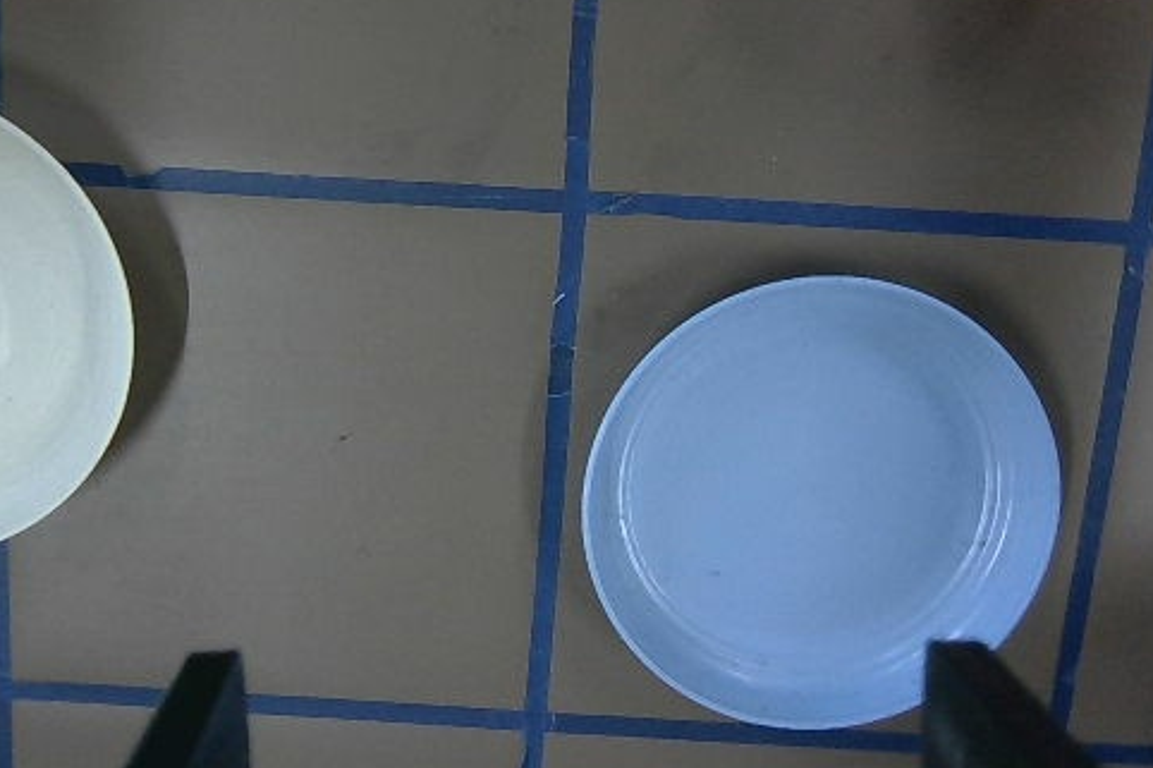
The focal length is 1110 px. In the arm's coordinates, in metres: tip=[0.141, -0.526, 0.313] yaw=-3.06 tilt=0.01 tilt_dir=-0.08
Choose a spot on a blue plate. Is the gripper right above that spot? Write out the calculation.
Blue plate: at (821, 474)
Where the gripper would land: (536, 323)
Gap right in the image ≈ 0.124 m
Gap up in the image ≈ -0.070 m
Image right, in the arm's axes = (cos(yaw), sin(yaw)) = (cos(-3.06), sin(-3.06)) = (-0.997, -0.082)
Image up, in the arm's axes = (-sin(yaw), cos(yaw)) = (0.082, -0.997)
Move = gap right × image right + gap up × image up = 0.124 × (-0.997, -0.082) + (-0.070) × (0.082, -0.997) = (-0.129, 0.060) m
New position = tip + move = (0.141, -0.526) + (-0.129, 0.060) = (0.012, -0.466) m
Distance to move = √((-0.129)² + 0.060²) = 0.142 m
Lined up (within 0.02 m)? 0.142 ≥ 0.02, so no
